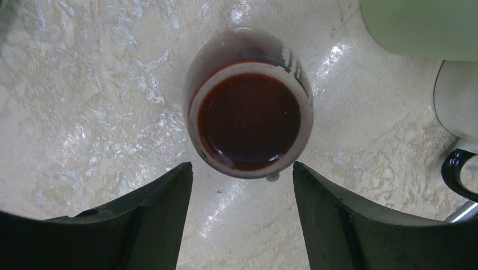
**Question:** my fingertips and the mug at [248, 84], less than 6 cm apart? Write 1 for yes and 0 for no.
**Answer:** 0

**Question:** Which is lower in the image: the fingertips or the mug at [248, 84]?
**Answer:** the fingertips

